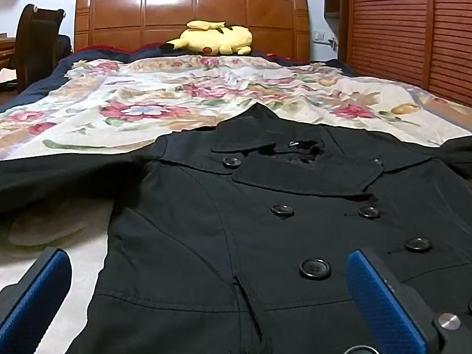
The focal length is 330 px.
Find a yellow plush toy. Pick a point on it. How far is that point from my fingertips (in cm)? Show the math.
Where the fingertips would meet: at (205, 247), depth: about 13.1 cm
Yellow plush toy: at (216, 40), depth: about 151.0 cm
Forward = object depth - fingertip depth = 151.0 - 13.1 = 137.9 cm
Right of the fingertips: about 4.8 cm
Down from the fingertips: about -61.7 cm
Total distance = sqrt(forward^2 + right^2 + down^2) = sqrt(137.9^2 + 4.8^2 + (-61.7)^2) = 151.2 cm
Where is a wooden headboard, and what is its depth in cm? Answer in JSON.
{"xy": [189, 13], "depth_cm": 164.3}
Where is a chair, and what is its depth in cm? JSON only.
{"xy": [38, 42], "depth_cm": 113.2}
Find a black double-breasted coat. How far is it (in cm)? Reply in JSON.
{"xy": [216, 228], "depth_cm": 26.5}
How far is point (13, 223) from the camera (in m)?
0.27
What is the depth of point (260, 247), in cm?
24.3
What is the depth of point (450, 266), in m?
0.20
